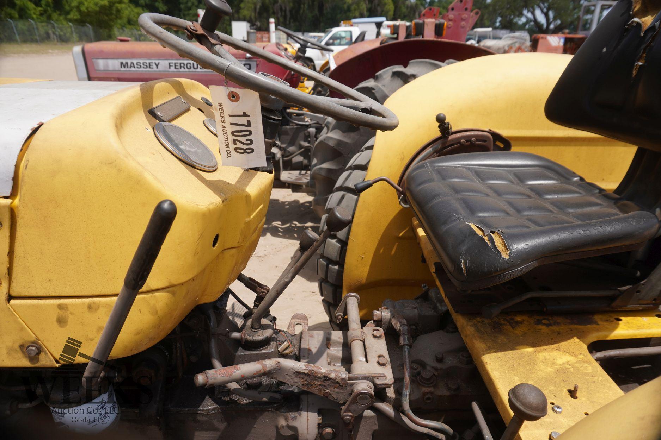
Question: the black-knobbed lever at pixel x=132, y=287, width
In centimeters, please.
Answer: approximately 2.5 centimetres

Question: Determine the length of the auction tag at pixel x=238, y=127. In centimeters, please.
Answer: approximately 16.5 centimetres

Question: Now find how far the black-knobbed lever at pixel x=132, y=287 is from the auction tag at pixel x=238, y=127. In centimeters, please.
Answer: approximately 39.1 centimetres

